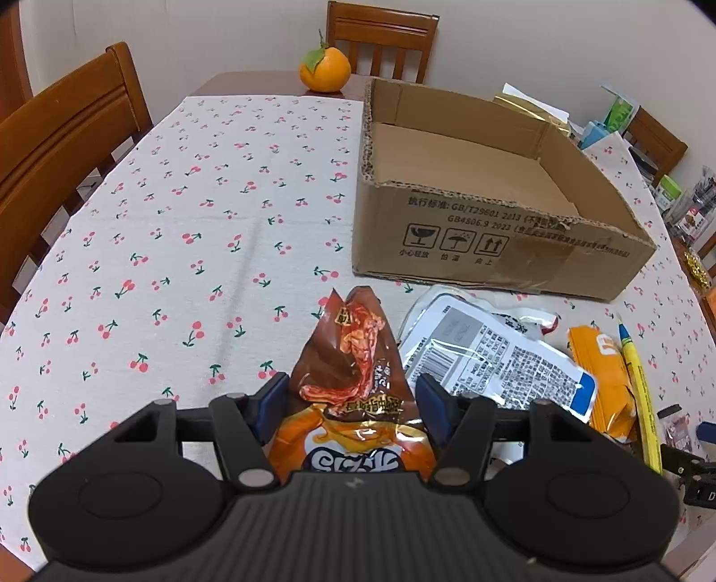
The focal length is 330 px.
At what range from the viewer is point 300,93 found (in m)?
0.432

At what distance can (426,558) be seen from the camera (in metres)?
0.039

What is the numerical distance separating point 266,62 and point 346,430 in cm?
131.2

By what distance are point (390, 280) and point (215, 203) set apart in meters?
0.160

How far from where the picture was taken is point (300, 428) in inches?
5.14

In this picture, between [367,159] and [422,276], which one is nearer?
[367,159]

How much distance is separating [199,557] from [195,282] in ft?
0.649

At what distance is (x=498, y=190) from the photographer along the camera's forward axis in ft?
0.984

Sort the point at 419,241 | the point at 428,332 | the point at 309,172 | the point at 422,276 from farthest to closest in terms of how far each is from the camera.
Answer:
the point at 309,172
the point at 422,276
the point at 419,241
the point at 428,332

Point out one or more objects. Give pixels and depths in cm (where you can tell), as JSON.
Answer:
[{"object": "white printed packet", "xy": [492, 358], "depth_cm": 16.1}, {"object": "long yellow packet", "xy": [640, 394]}, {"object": "orange packet", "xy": [604, 372], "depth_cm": 15.3}, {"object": "cardboard box", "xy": [492, 242], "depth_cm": 19.4}, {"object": "orange fruit", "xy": [326, 70], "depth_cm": 40.1}]

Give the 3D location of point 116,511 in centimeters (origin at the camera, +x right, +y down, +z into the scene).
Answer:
(-4.4, 3.9, 4.0)

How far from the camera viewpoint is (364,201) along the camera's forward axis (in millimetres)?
175

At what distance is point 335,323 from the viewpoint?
0.162 metres

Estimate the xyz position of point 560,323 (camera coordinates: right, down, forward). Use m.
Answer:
(0.161, 0.017, 0.224)

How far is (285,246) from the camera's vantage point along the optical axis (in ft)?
0.772

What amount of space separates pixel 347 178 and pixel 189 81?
4.072 feet

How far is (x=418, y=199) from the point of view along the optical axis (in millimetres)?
171

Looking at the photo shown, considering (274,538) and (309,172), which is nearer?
(274,538)
